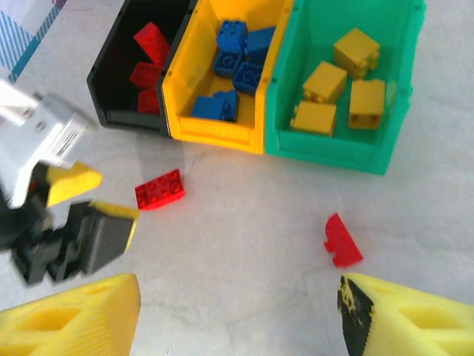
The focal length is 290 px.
* **the yellow bin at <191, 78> forward distance from tips along the tool axis:** 305 mm
* **axial distance tip to the yellow brick at <323, 88>:** 255 mm
* **lateral correction for the yellow brick at <323, 88>:** right
* **move to the blue brick at <259, 40> in tool frame:** right 29 mm, up 68 mm and forward 331 mm
* **left-right and up-down from the gripper's centerline to the yellow lego at <356, 51>:** right 132 mm and up 58 mm
